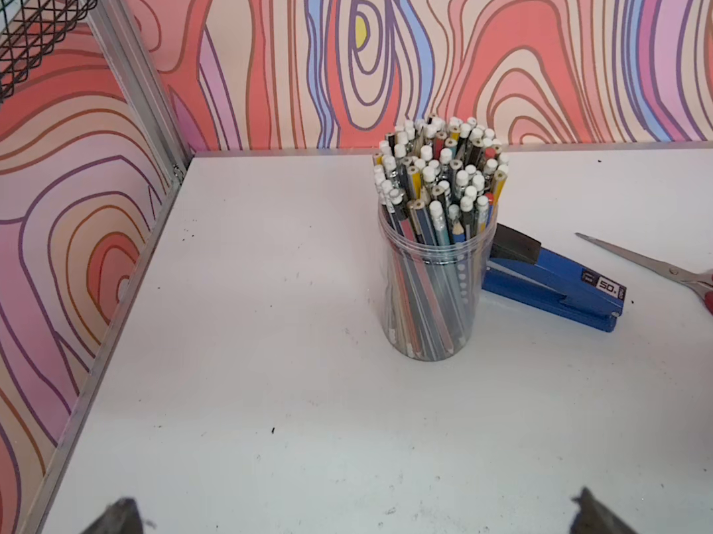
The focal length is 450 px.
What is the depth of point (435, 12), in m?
0.483
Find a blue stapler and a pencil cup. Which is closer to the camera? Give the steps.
Blue stapler: pixel (531, 274), depth ≈ 40.6 cm
Pencil cup: pixel (430, 274), depth ≈ 31.6 cm
Depths: 31.6 < 40.6
Closer to the camera: pencil cup
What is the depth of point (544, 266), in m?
0.398
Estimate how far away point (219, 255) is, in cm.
50.2
